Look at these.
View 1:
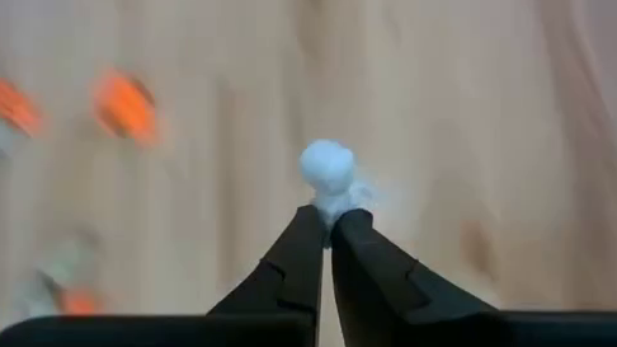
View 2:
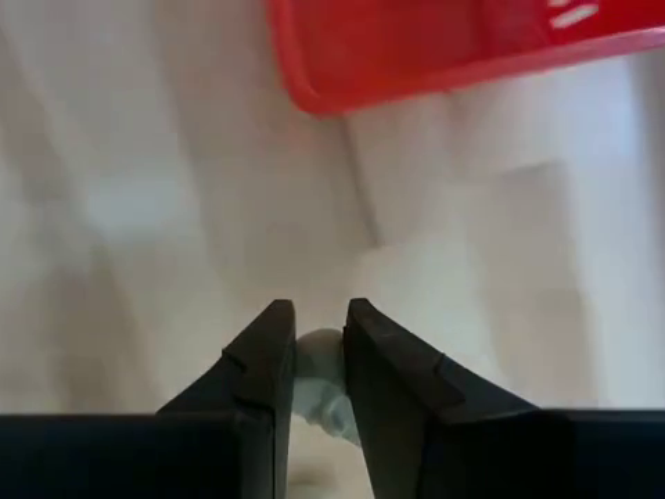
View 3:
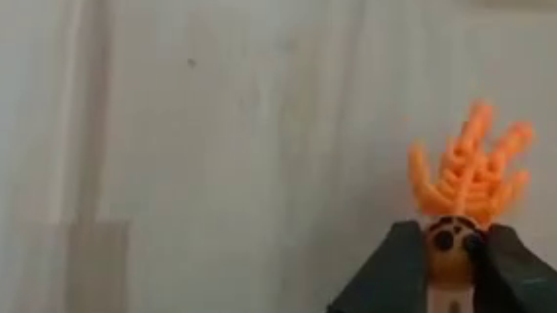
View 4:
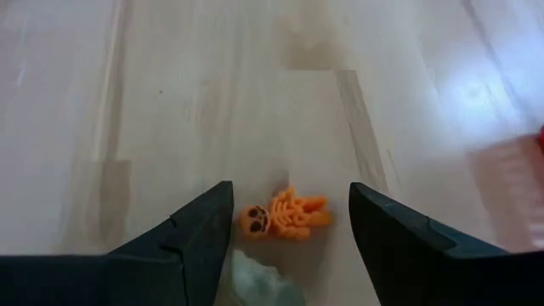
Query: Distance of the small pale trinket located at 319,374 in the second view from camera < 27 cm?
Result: Yes
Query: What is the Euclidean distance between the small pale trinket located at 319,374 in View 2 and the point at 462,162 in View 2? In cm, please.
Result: 9.8 cm
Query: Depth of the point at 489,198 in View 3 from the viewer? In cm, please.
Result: 11.5 cm
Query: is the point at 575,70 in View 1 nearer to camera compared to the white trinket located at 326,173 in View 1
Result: No
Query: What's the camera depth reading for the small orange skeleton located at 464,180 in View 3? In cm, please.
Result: 11.5 cm
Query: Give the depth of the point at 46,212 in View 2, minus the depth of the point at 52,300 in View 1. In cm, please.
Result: -11.2 cm
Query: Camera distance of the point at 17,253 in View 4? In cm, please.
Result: 9.5 cm
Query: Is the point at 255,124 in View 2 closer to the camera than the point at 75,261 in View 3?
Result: No
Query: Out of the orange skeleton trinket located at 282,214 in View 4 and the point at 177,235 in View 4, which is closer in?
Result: The point at 177,235 in View 4
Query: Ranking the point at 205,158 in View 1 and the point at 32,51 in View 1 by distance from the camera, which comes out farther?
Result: The point at 32,51 in View 1
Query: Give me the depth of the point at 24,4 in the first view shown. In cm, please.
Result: 29.7 cm
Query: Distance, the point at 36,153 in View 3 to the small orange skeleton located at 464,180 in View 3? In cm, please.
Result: 8.4 cm
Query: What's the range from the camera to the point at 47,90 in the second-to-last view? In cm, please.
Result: 14.2 cm
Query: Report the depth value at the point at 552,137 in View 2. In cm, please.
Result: 17.4 cm
